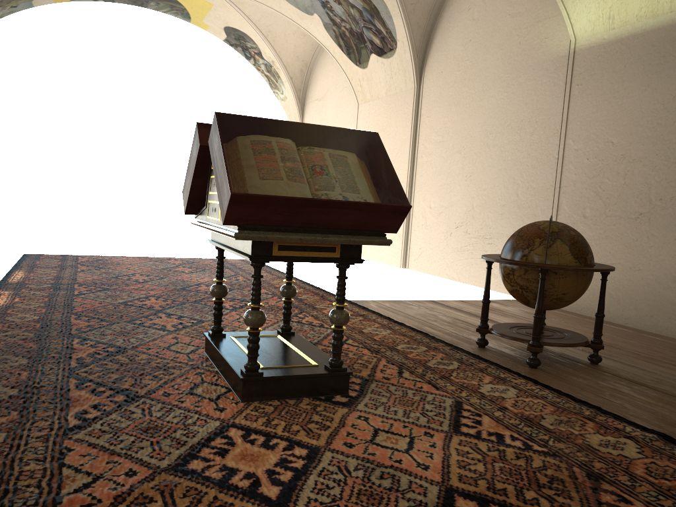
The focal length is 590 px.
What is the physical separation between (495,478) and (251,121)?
272 cm

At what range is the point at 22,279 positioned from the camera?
27.5 feet

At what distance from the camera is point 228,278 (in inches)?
391

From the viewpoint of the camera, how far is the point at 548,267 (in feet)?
17.5

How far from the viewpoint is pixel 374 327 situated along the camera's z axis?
6.75 metres

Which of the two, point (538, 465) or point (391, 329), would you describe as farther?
point (391, 329)

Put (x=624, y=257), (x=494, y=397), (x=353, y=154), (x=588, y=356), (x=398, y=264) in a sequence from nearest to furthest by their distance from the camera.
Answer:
(x=353, y=154)
(x=494, y=397)
(x=588, y=356)
(x=624, y=257)
(x=398, y=264)

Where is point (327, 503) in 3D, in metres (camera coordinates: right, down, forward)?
(-0.05, 1.11, 2.72)

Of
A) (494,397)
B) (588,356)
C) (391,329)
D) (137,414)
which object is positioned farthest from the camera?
(391,329)

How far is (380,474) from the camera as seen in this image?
119 inches

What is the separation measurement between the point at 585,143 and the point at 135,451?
26.3 ft

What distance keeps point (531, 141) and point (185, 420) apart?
8.34m

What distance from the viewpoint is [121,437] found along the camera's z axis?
328 centimetres

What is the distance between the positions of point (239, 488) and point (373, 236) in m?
1.92

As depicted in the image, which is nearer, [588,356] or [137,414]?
[137,414]

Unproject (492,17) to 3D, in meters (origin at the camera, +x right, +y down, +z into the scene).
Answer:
(2.93, -4.69, 11.09)

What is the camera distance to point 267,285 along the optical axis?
941 cm

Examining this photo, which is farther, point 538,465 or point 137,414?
point 137,414

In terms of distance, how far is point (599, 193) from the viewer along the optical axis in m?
8.60

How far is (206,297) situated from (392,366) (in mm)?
3659

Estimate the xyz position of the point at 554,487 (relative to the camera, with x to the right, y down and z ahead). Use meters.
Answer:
(1.12, 1.15, 3.03)

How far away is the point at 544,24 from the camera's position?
9839 mm

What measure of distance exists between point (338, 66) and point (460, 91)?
22.4ft
